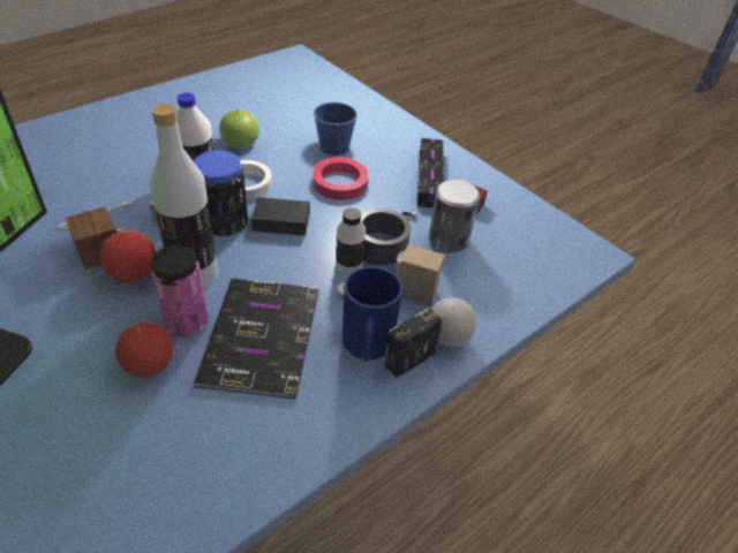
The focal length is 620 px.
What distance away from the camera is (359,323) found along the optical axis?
2.847 ft

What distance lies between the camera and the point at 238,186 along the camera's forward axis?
1.033 m

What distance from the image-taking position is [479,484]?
5.186ft

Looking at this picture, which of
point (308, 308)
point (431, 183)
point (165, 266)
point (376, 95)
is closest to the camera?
point (165, 266)

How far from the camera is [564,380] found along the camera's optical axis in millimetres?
1832

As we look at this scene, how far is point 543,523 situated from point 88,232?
1.223 meters

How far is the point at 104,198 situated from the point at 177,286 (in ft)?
1.332

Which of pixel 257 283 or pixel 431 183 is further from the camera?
pixel 431 183

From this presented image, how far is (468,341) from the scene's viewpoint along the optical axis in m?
0.957

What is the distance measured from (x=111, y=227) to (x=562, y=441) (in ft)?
4.183

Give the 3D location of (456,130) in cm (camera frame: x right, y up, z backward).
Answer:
(39.0, 65.4, -279.1)

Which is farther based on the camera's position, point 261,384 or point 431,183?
point 431,183

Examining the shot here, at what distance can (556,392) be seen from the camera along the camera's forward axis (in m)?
1.801

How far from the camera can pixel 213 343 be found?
2.986 feet

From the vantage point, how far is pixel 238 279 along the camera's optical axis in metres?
1.007

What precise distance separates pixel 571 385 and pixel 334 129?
1.073m

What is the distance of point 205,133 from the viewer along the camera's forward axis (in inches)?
42.84

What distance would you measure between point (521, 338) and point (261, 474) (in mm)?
445

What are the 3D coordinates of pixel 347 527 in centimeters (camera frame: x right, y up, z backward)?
(-5.1, -59.7, -148.1)

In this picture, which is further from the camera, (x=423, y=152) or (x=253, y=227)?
(x=423, y=152)

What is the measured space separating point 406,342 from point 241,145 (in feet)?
2.048

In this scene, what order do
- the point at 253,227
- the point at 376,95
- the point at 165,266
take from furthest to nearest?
1. the point at 376,95
2. the point at 253,227
3. the point at 165,266

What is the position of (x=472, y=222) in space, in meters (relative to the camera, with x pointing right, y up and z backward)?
(0.177, 0.092, -1.065)
